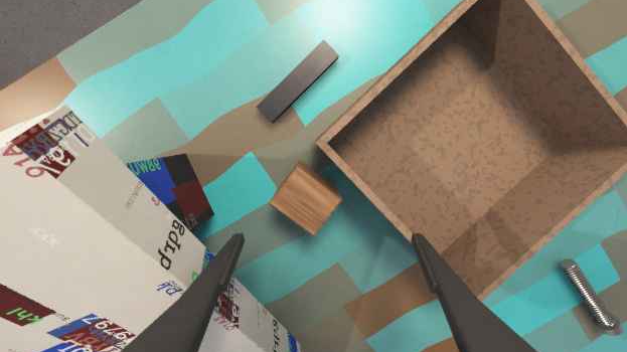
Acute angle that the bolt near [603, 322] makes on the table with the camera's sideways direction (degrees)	53
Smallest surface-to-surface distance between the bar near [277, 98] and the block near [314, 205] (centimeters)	3.3
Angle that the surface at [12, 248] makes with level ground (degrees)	29
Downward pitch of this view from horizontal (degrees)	81
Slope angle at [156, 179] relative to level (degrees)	90
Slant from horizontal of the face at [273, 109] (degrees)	0
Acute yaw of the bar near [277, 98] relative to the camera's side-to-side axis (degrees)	45
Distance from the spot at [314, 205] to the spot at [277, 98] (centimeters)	7.8
